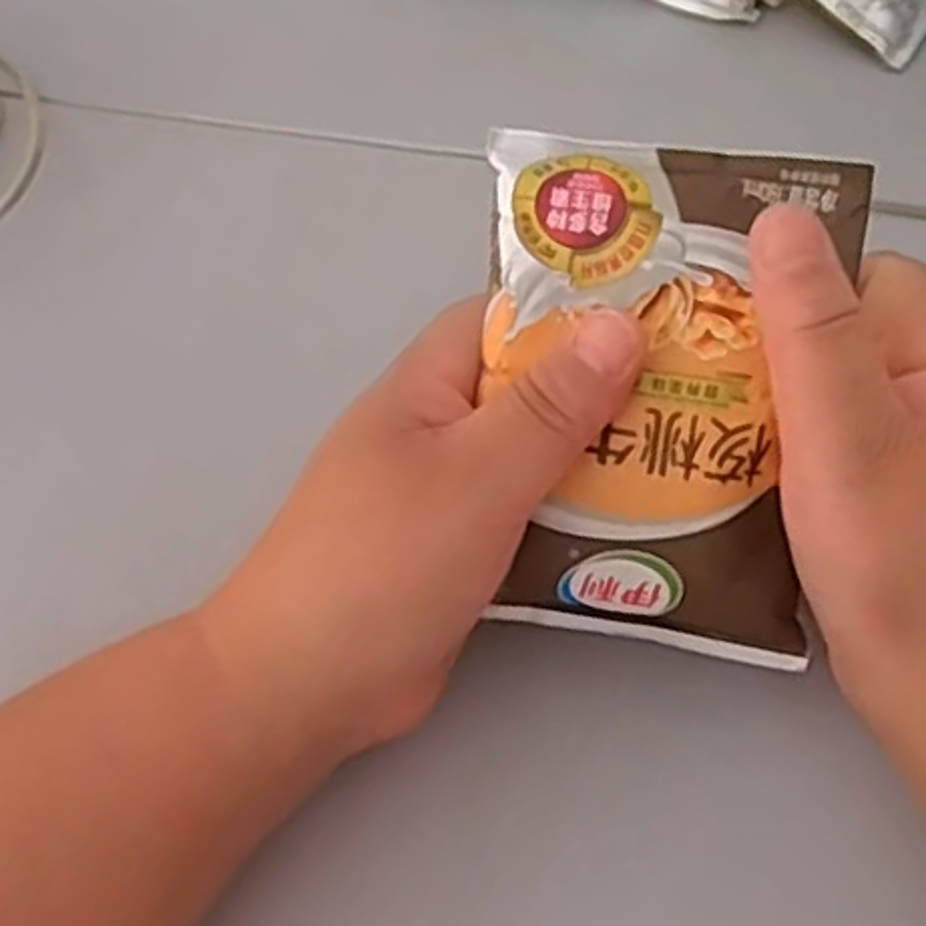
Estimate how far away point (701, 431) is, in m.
0.29
